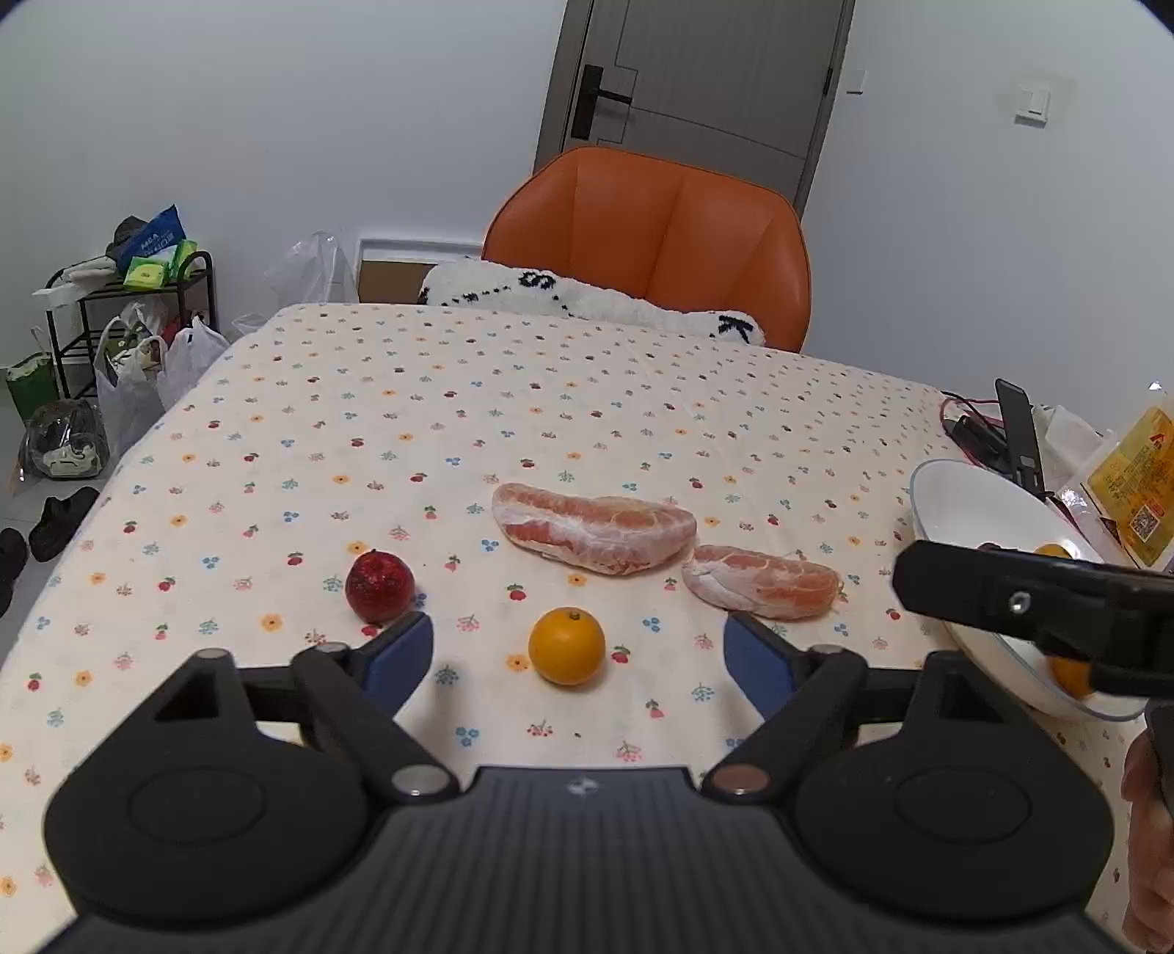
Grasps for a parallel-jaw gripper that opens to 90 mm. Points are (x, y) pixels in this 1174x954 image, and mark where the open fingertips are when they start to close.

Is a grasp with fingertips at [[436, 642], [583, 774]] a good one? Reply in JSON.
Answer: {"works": false, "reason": "misses"}

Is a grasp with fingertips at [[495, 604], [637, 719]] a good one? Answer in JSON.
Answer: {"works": true}

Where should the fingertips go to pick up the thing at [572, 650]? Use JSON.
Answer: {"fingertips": [[499, 641], [629, 676]]}

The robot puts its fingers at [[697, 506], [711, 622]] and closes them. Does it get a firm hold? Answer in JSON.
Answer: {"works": false, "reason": "slips"}

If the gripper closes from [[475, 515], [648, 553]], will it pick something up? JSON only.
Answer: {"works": false, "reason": "finger_hits_object"}

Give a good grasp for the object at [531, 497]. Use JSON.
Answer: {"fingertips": [[509, 587], [637, 492]]}

